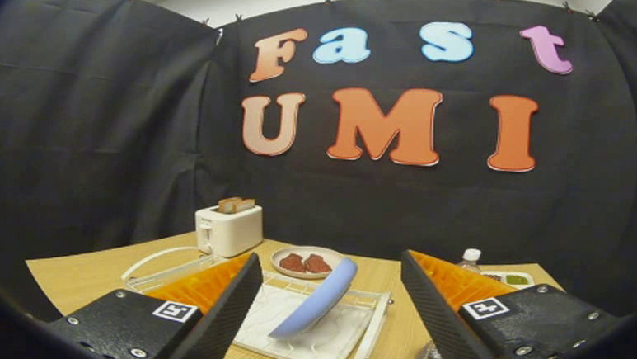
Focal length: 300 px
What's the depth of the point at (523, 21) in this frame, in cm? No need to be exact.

55 cm

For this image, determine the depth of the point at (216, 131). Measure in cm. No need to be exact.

102 cm

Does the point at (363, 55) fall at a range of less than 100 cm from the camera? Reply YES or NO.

YES

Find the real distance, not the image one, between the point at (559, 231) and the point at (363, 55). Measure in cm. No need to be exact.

70 cm

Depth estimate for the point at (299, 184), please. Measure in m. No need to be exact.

0.85 m

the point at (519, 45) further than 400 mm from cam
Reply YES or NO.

YES

